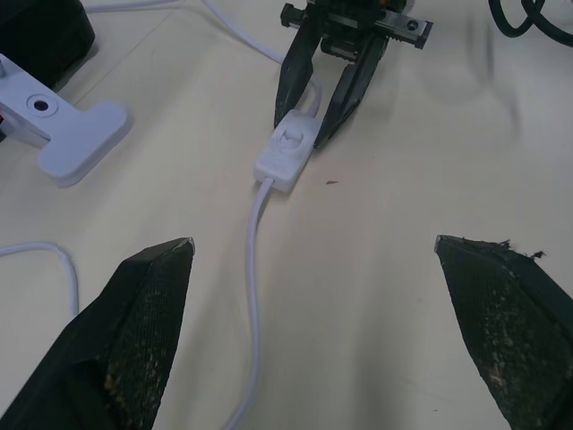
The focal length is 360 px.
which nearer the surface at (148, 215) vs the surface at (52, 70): The surface at (148, 215)
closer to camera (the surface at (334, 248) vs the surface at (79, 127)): The surface at (334, 248)
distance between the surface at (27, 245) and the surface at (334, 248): 7.3 inches
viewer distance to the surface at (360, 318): 7.0 inches
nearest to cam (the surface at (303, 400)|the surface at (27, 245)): The surface at (303, 400)
